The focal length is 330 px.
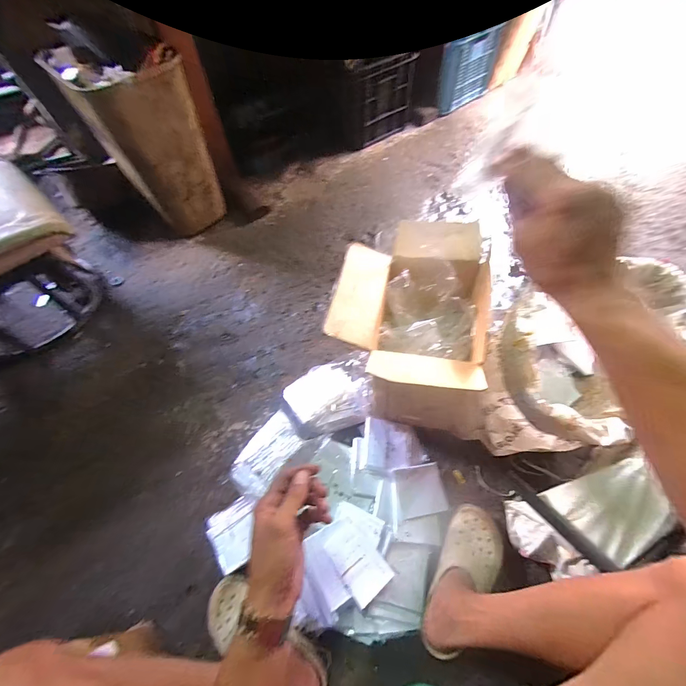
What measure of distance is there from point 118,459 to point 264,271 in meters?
0.73

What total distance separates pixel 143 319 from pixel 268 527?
0.87 meters

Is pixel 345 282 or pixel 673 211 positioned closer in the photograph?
pixel 345 282

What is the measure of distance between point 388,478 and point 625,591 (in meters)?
0.44

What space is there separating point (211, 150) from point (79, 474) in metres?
1.03

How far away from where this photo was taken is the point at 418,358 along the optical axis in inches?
21.64

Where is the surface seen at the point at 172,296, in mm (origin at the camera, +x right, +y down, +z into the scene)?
(-556, -150, 1063)

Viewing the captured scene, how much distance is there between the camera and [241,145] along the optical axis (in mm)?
1228

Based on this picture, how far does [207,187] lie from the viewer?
109.9cm

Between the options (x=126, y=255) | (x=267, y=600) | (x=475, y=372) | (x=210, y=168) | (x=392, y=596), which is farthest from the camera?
(x=126, y=255)

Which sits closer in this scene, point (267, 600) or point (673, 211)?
point (267, 600)

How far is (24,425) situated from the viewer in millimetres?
825

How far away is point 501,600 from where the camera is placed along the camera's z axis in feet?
1.66

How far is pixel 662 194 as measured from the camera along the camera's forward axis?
1201mm

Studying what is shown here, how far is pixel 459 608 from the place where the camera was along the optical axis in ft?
1.80

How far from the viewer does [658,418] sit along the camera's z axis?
0.794 ft

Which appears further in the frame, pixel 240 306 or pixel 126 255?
pixel 126 255

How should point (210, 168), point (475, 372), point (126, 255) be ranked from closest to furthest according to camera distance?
1. point (475, 372)
2. point (210, 168)
3. point (126, 255)

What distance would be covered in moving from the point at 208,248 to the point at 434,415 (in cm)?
95.5

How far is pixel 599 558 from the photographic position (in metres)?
0.51

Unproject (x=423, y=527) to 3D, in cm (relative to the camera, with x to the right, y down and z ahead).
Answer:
(17.3, 39.5, 69.8)

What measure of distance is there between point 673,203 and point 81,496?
2.12m

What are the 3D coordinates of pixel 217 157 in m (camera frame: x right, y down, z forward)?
(-0.422, -0.621, 1.090)
